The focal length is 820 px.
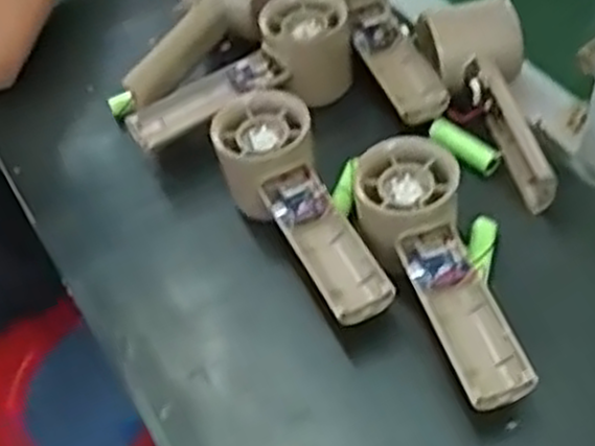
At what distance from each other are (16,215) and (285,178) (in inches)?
13.78

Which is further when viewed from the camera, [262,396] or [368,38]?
[368,38]

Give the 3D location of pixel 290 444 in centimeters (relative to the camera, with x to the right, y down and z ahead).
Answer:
(-0.4, 11.2, 40.6)

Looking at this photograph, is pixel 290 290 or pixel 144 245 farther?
pixel 144 245

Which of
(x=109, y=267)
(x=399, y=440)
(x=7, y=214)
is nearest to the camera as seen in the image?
(x=399, y=440)

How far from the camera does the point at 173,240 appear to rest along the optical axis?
52.3cm

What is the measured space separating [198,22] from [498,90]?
211 millimetres

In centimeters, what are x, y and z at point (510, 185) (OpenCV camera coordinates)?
(13.1, -2.3, 49.9)

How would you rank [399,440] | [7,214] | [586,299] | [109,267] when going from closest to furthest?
[399,440] → [586,299] → [109,267] → [7,214]

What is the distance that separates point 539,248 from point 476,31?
14.5 centimetres

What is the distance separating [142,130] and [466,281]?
239 millimetres

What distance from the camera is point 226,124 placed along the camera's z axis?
0.494 metres

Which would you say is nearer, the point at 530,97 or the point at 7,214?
the point at 530,97

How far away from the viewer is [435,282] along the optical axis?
42.3 centimetres

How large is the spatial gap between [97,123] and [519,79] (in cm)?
29.3

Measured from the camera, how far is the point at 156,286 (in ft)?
1.638

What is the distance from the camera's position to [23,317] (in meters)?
0.823

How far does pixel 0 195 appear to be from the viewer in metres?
0.721

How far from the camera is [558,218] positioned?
0.478 m

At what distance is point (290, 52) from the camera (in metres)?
0.551

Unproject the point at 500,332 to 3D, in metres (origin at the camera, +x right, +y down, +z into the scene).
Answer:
(0.101, 0.055, 0.399)

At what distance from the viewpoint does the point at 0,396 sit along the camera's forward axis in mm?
900

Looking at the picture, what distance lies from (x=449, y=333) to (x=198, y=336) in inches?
5.53
